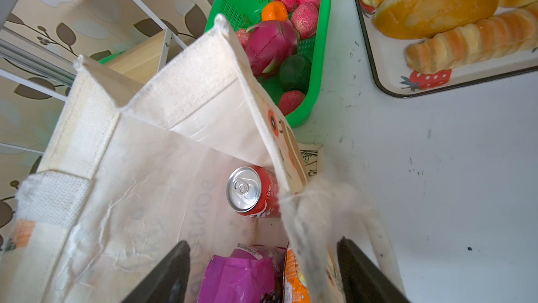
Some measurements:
[request] Would you say the red cola can at (251, 190) is left or right of the gripper?
[reply] Left.
[request] Which ways, and how much each, should the gripper shift so its fingertips land on the magenta packet at (237, 286) in cm? Roughly is fine.
[reply] 3 cm to the left, 12 cm down, 5 cm forward.
[request] How much approach distance remains between the fingertips and the red cola can at (251, 190) in cm? Roughly is fine.
[reply] 14 cm.
